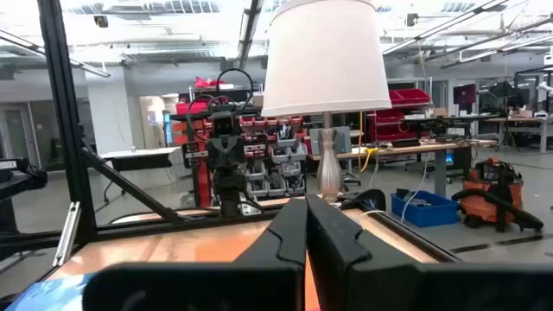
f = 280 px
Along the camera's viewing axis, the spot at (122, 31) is 178.2 in out.
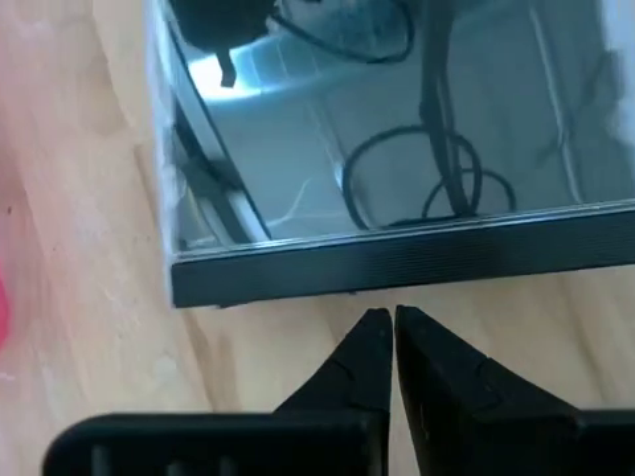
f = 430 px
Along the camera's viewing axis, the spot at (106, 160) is 6.2 in out.
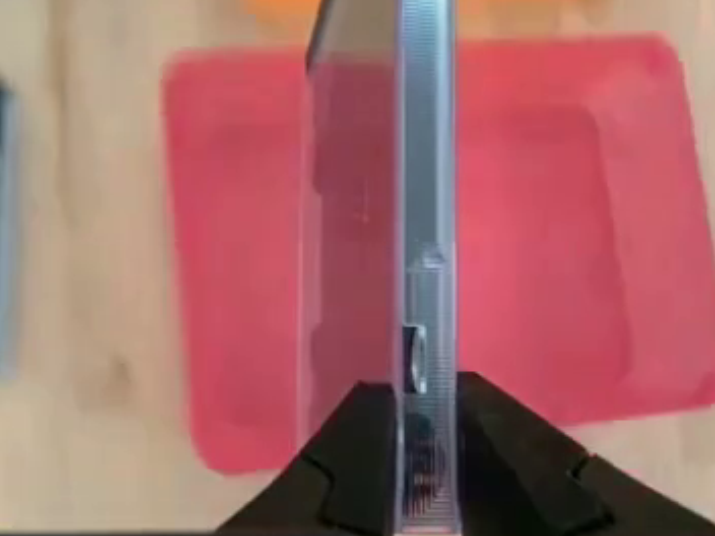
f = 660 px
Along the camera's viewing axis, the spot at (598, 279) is 14.8 in out.
